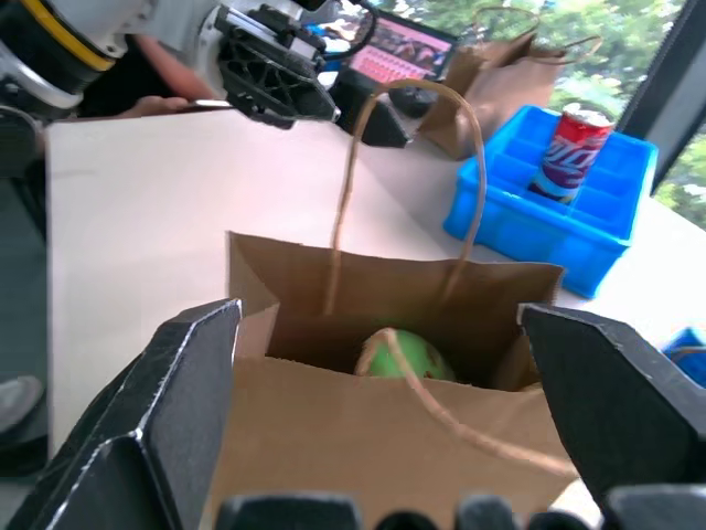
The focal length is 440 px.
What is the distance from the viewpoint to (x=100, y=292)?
0.392 m

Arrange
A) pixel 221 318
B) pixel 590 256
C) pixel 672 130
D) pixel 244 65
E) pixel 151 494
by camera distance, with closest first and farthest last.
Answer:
pixel 151 494, pixel 221 318, pixel 244 65, pixel 590 256, pixel 672 130

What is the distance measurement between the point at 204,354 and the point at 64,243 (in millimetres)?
438

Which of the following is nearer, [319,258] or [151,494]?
[151,494]

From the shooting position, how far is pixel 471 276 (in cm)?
26.5

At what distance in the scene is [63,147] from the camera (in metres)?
0.556

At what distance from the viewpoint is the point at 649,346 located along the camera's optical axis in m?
0.073

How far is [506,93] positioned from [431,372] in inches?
22.48

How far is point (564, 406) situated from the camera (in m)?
0.086

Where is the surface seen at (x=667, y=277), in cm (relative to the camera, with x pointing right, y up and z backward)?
(37.9, -1.5, -50.9)

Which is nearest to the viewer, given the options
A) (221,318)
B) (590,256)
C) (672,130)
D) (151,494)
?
(151,494)

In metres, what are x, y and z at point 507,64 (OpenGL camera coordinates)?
(0.260, 0.324, -0.698)

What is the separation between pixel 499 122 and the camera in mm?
707

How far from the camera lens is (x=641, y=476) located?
65 mm

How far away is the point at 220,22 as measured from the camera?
23.1 centimetres

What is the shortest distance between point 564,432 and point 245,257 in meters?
0.188

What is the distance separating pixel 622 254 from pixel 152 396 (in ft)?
1.632

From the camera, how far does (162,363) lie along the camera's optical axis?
67mm

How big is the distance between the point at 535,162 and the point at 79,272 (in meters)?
0.578

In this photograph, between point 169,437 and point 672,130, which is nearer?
point 169,437

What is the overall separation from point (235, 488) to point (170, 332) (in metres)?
0.168

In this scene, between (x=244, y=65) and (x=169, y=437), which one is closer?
(x=169, y=437)

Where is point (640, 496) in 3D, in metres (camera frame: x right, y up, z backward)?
(0.033, -0.026, -0.048)
